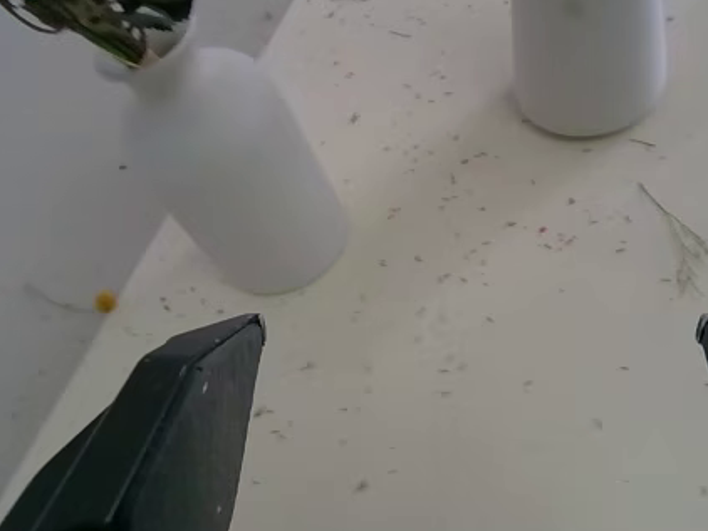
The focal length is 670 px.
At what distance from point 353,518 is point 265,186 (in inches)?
6.18

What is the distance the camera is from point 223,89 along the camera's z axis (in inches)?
11.55

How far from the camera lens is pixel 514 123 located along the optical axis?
0.375 meters

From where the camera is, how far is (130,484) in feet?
0.206

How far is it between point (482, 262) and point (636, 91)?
119 mm

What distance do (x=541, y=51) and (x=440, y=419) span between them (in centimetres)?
18.2

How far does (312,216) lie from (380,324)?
66 millimetres

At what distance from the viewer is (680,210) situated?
0.306 m

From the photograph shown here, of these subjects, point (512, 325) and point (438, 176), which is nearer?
point (512, 325)

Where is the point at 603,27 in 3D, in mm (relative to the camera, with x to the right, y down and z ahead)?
(116, -112, 302)

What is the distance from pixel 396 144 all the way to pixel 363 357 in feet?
0.463

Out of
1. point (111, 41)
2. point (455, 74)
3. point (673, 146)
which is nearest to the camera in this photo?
point (111, 41)

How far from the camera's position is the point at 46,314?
42.4 cm

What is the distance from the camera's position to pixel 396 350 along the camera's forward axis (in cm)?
32.0

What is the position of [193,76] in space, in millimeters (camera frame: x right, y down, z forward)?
(-67, -80, 287)

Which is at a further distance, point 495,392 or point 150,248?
point 150,248

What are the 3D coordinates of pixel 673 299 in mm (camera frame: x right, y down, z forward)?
(143, 15, 283)

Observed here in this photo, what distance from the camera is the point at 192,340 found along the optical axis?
9.0 cm

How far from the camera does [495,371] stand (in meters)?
0.295

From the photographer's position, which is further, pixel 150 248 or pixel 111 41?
pixel 150 248

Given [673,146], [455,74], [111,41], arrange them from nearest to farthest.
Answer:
1. [111,41]
2. [673,146]
3. [455,74]

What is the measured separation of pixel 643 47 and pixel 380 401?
213 millimetres

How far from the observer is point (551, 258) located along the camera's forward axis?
1.038ft
